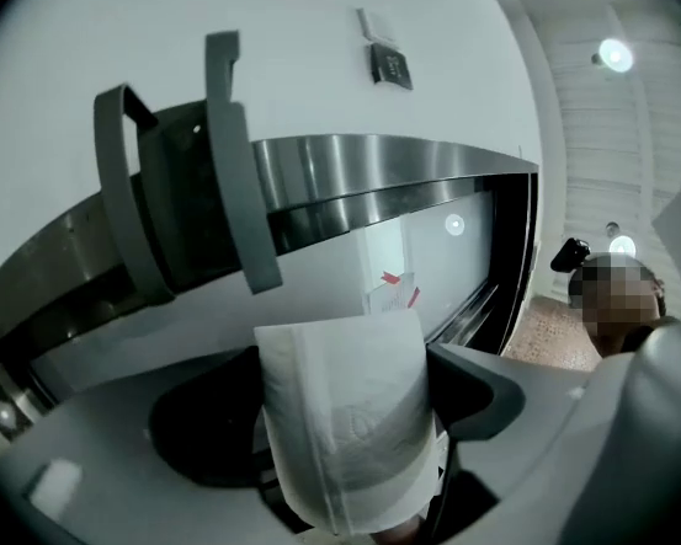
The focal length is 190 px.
> The surface at (395, 177) is how far from the surface at (318, 181) in centimetres? Just the number.
12.3
> Does the surface at (274, 304) lie beyond 20 centimeters of the camera?
Yes.
> How far is the surface at (485, 174) from me, looking through this camera in centimetres? Just the number.
39.3
> Estimate the depth separation of the surface at (446, 260) relative to the surface at (395, 177). Use centimetres. Just the number.
54.8
> What distance is the surface at (318, 181) from the camera at in centimetres? Just the number.
19.2
